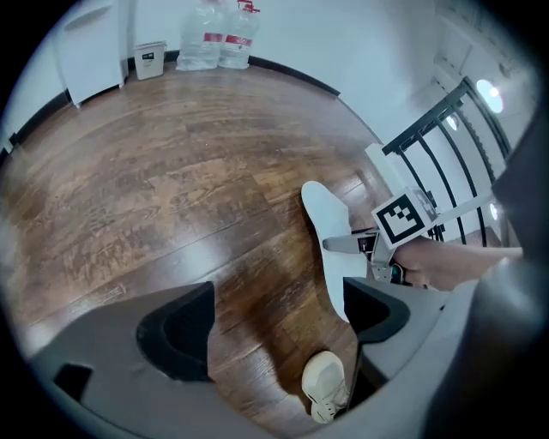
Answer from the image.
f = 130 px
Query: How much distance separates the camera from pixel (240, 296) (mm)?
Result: 215 mm from the camera.
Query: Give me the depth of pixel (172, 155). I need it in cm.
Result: 24.6 cm or so.
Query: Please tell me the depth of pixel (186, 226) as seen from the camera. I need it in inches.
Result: Estimated at 8.5 in.
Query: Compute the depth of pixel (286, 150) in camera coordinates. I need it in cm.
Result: Approximately 41.6 cm.
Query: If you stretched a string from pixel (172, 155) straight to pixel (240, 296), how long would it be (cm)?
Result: I'd say 35.0 cm.
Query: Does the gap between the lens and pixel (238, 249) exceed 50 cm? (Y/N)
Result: N
